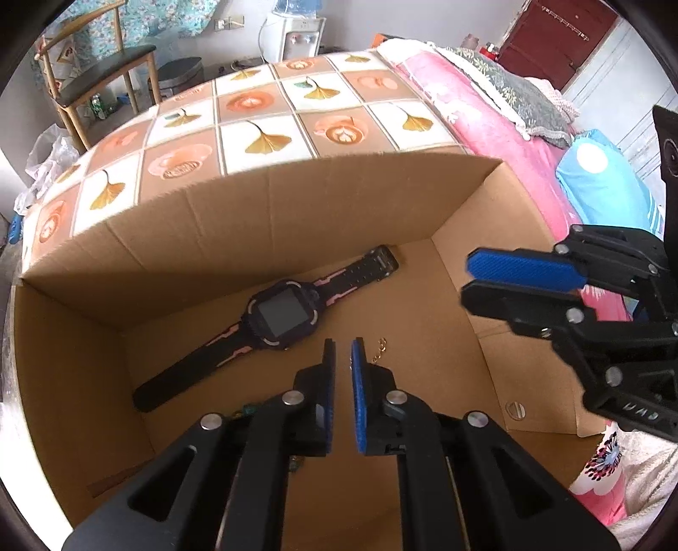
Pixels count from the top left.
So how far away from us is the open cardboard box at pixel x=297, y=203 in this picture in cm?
12.3
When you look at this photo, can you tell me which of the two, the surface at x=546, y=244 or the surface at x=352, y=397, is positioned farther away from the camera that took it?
surface at x=352, y=397
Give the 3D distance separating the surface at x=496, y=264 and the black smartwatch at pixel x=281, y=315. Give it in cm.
13.1
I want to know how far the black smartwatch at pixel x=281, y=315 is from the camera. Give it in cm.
16.7
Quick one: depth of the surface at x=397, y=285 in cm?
20.9
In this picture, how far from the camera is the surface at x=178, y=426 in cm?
13.9
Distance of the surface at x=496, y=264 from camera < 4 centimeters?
no
